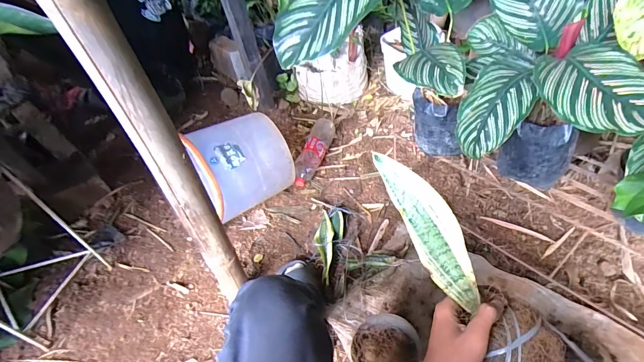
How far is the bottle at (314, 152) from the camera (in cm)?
127.8
